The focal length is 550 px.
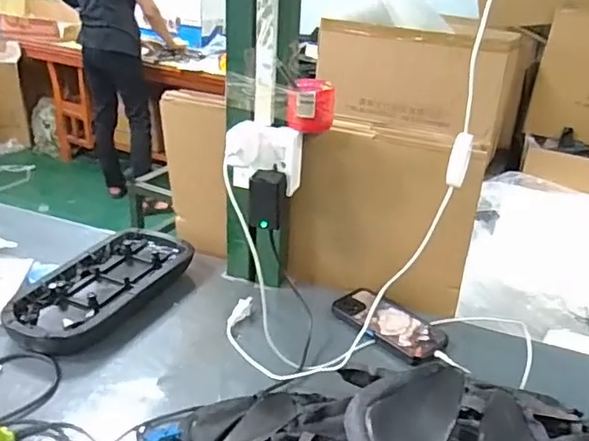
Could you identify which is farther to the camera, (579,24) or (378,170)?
(579,24)

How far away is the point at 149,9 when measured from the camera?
265.9 centimetres

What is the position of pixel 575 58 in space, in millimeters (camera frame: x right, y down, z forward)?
(1252, -724, 2415)

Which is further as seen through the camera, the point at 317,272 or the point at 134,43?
the point at 134,43

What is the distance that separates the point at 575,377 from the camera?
31.90 inches

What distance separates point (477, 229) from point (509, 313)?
433 mm

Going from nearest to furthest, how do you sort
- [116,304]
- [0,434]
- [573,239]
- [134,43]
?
[0,434]
[116,304]
[573,239]
[134,43]

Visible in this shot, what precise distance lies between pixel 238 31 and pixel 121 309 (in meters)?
0.410

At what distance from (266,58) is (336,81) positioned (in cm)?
180.1

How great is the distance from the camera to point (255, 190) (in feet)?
2.422

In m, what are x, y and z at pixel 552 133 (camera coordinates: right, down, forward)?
(1.217, -0.409, 2.563)

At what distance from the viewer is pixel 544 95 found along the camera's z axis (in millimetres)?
2528

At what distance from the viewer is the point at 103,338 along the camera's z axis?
74.9 centimetres

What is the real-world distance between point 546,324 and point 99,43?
7.597ft

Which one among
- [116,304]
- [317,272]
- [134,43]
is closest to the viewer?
[116,304]

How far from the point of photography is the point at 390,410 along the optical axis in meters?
0.436

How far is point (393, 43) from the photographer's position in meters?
2.328

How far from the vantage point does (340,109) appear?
101.54 inches

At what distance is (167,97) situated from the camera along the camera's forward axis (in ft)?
2.993

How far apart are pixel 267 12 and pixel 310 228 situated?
339 mm

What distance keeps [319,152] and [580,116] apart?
216.9 centimetres

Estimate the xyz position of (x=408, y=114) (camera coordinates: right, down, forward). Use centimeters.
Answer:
(51.0, -47.7, 246.1)

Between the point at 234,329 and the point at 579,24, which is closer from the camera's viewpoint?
the point at 234,329
